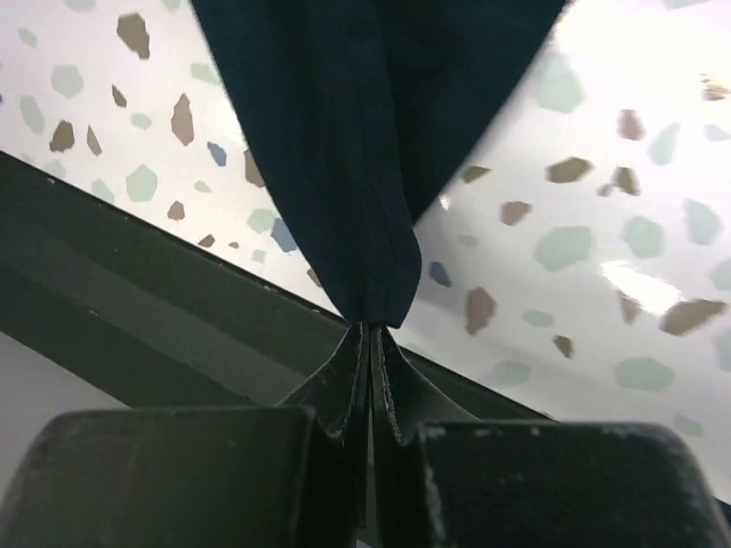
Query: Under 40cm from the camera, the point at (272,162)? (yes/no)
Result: yes
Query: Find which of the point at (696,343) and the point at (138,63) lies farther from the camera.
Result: The point at (138,63) is further away.
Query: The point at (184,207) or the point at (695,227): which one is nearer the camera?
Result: The closer one is the point at (695,227).
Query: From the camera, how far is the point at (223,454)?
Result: It's about 3.2cm away.
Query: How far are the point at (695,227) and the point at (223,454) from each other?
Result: Around 16.9cm, point to point.
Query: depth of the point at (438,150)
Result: It's about 16.7cm away.
